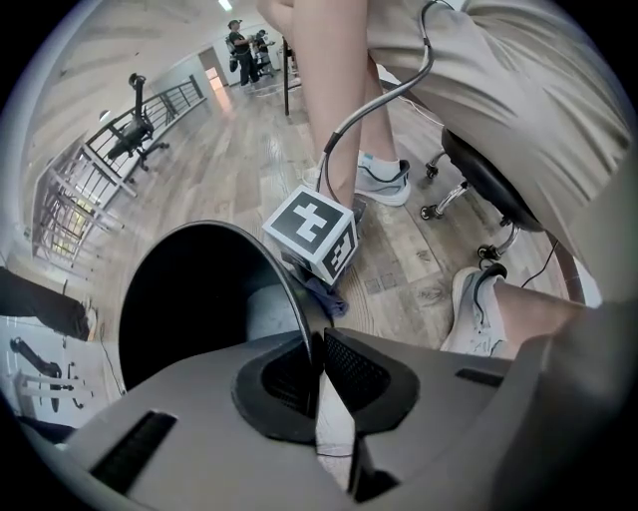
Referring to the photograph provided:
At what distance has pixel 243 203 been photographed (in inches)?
17.98

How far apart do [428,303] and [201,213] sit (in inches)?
29.96

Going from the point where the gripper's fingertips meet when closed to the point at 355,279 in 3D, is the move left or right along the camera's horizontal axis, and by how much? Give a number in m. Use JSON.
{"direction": "right", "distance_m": 0.069}

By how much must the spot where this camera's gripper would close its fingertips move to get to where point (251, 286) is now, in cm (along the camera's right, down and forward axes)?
(-9.6, -1.3, 7.1)

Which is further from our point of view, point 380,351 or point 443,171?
point 443,171

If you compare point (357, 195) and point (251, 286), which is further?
point (357, 195)

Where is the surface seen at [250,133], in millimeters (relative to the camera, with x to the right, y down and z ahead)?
(-408, -718, 694)

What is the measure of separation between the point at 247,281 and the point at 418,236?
38.8 centimetres

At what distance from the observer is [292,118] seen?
70.1 centimetres

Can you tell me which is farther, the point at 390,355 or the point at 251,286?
the point at 251,286

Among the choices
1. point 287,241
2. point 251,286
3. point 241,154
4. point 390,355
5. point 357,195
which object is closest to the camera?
point 390,355

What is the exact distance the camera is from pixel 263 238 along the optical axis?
392 millimetres

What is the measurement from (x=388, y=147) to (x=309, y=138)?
17.79 inches

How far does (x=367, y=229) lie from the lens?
36.7cm

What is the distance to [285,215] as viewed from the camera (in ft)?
0.456

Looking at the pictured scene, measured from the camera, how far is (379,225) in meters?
0.368

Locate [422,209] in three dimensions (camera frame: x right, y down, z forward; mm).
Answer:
(273, -124, 349)

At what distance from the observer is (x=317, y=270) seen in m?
0.143

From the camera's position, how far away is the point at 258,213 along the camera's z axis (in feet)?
1.412

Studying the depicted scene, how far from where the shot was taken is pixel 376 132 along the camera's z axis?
0.256 metres

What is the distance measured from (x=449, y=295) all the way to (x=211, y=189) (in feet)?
2.869

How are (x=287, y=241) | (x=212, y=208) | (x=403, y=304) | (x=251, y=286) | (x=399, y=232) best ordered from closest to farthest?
(x=287, y=241) → (x=251, y=286) → (x=403, y=304) → (x=399, y=232) → (x=212, y=208)

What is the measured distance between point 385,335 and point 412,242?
0.229 metres

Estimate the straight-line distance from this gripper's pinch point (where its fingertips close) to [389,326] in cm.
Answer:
23.3

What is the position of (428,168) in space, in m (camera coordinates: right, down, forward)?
(0.346, -0.280, 0.382)

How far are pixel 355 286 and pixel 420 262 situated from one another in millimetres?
167

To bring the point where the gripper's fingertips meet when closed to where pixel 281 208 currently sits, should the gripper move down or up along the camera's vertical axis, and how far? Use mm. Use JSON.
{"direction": "up", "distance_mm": 100}
